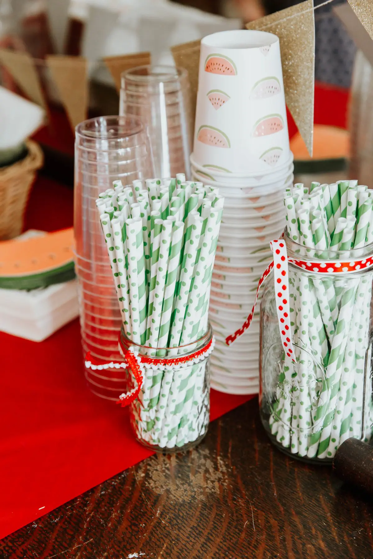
1. Where along the depth axis is the red ribbon tied around jar at <145, 363>, counting from the camera? Answer in centimeters. Format: JSON
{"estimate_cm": 69.0}
2. Where along the depth axis is the mason jar at <172, 396>, counting from the camera? Answer in centimeters. Format: JSON
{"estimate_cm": 70.4}
3. Where along the depth axis is the glass jar with straws at <164, 301>, counting from the camera? Answer in centimeters. Format: JSON
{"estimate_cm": 67.5}
4. Where along the depth axis is the green striped paper straw at <160, 285>, counting from the camera? Answer in centimeters. Format: JSON
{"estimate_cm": 66.8}
5. Where along the depth axis is the watermelon print paper cup at <241, 105>, counting from the camera? Answer in centimeters. Format: JSON
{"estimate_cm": 70.3}
6. Where along the depth axis is the spot at <213, 143>, counting from the camera? Answer in centimeters. Format: JSON
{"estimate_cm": 72.4}
7. Tell me the distance from the camera to the spot at <302, 67>. Answer in centimeters. Format: JSON
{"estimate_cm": 74.2}
